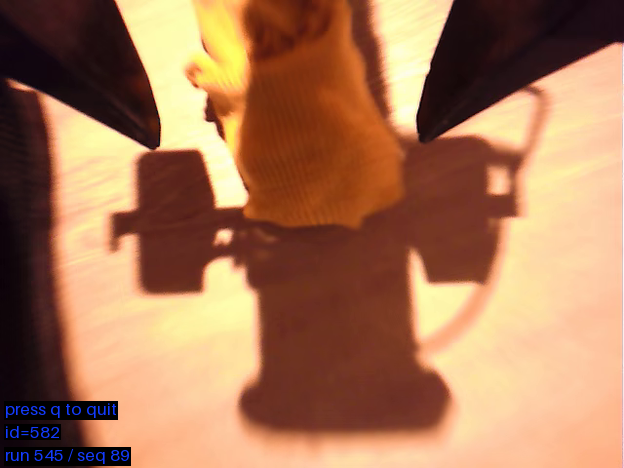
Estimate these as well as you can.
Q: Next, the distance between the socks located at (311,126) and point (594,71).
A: 14.8 centimeters.
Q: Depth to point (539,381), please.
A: 21.2 centimeters.
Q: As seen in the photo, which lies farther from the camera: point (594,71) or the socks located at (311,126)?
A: Point (594,71).
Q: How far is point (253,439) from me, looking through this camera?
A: 21.3 centimeters.
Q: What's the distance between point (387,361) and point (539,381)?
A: 7.3 centimeters.
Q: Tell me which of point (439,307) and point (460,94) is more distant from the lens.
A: Point (439,307).
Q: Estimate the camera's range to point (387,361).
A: 21.3 centimeters.
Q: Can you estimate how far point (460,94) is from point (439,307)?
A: 13.2 centimeters.
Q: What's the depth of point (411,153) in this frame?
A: 21.4 centimeters.
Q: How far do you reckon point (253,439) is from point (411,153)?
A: 15.7 centimeters.
